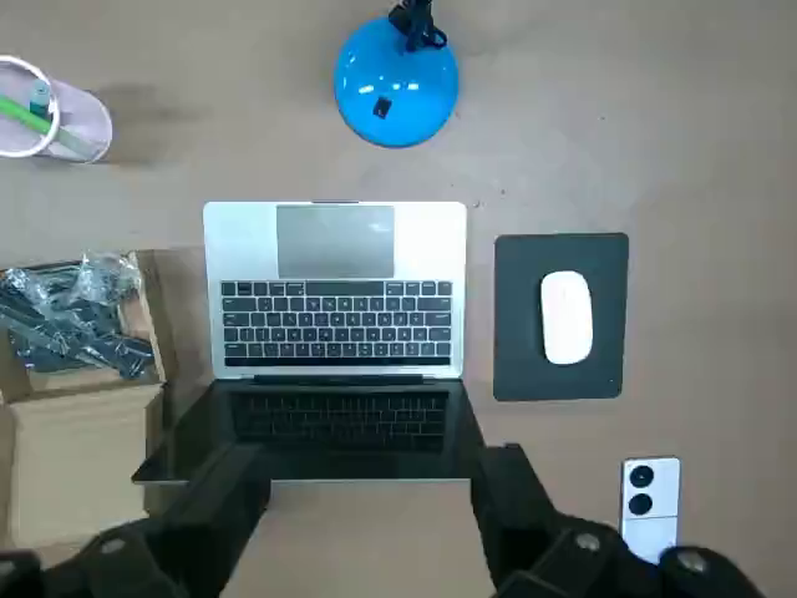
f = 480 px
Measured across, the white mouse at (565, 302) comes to 6 centimetres.
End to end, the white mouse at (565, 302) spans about 11 centimetres.
